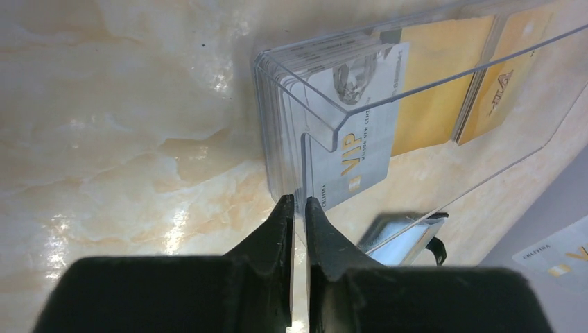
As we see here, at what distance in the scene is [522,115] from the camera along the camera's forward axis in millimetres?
337

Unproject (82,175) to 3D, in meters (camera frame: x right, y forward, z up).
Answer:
(-0.088, 0.120, -0.004)

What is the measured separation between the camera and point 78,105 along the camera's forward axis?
10.6 centimetres

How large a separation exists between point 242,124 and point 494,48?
161mm

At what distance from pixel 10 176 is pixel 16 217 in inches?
0.77

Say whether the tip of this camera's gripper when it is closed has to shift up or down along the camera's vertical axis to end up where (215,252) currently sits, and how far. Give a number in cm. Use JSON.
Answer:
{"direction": "down", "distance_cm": 3.6}

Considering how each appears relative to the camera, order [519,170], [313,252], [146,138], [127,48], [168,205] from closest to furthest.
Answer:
[313,252], [127,48], [146,138], [168,205], [519,170]

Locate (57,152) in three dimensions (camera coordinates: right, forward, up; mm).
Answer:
(-90, 111, 5)

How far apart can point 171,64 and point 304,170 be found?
0.071 metres

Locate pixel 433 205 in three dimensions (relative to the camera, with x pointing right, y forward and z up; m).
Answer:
(0.156, 0.346, -0.045)

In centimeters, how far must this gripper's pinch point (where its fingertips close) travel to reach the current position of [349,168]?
3.5

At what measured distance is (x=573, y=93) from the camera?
1.281 feet

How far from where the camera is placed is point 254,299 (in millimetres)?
41

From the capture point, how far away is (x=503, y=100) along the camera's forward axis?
22.8cm

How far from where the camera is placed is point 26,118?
100mm

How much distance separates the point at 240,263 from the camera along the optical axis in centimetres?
3.4

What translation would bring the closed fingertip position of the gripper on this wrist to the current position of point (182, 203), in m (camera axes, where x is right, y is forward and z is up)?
(-0.061, 0.006, 0.000)

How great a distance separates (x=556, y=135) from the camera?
452mm

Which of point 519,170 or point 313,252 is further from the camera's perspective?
point 519,170

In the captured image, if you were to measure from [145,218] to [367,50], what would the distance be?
13.1 centimetres

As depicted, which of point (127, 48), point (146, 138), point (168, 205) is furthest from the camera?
point (168, 205)

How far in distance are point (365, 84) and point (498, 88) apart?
139 mm

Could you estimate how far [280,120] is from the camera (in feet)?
0.402

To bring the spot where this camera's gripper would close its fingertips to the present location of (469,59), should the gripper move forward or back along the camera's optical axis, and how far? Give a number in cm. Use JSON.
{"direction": "forward", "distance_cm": 2.9}

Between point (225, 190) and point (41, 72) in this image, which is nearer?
point (41, 72)

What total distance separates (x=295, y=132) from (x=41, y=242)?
0.119 meters
